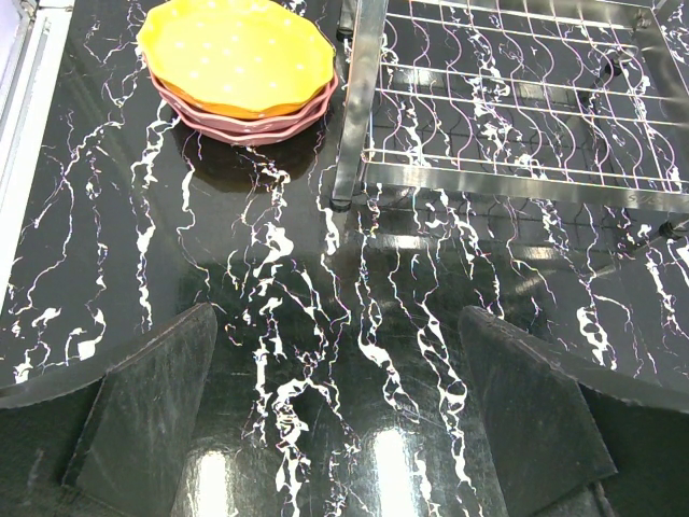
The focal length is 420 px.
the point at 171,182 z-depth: 0.425 meters
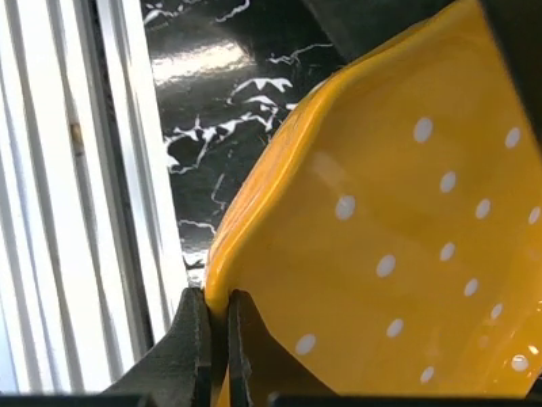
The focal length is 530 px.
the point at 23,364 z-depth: 0.346 meters
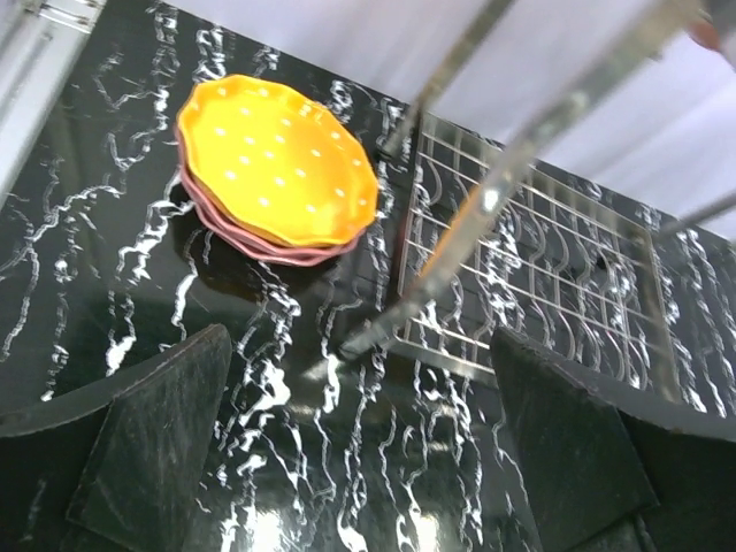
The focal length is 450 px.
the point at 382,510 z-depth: 0.385 meters
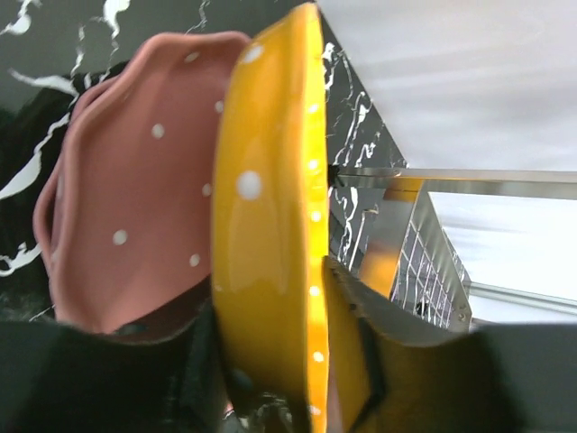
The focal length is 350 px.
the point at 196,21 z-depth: 0.203 meters
